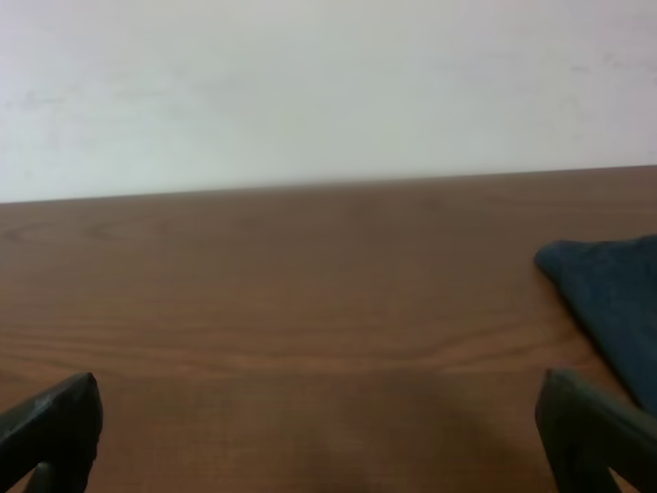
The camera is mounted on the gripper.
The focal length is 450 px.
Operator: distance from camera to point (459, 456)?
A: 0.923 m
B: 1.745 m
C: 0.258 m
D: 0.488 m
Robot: C
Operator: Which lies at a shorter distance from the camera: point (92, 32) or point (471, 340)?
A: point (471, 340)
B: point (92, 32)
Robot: A
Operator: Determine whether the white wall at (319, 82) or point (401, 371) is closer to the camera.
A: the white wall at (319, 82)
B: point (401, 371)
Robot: B
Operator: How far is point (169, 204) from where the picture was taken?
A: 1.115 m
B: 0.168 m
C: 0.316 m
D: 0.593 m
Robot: D
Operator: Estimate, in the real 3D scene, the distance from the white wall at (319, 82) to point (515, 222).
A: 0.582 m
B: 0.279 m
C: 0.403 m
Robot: B
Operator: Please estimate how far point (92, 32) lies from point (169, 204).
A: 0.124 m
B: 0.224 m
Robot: B
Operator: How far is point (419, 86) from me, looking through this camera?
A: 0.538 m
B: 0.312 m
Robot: A
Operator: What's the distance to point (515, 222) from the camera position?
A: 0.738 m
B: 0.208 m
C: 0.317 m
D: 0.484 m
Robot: D
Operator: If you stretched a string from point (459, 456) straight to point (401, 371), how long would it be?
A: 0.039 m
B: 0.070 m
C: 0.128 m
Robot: B
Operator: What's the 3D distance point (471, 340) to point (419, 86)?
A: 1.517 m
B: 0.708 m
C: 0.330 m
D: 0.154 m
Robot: C
